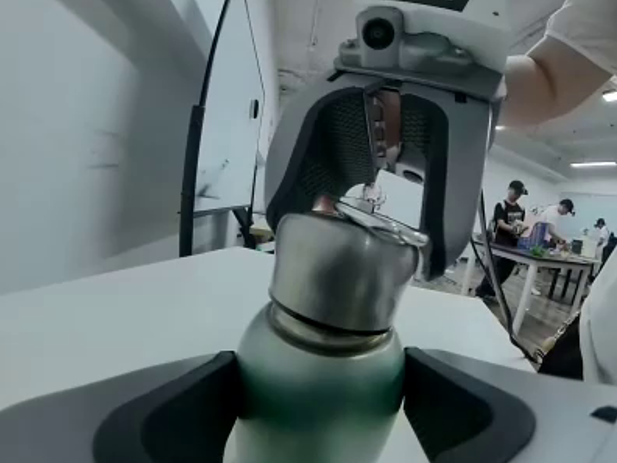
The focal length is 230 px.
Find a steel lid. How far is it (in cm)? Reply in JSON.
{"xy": [341, 270], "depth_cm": 7.9}
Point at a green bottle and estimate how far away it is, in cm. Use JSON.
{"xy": [315, 420], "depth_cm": 7.7}
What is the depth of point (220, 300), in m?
0.310
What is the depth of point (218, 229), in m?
2.037
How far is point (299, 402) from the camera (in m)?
0.078
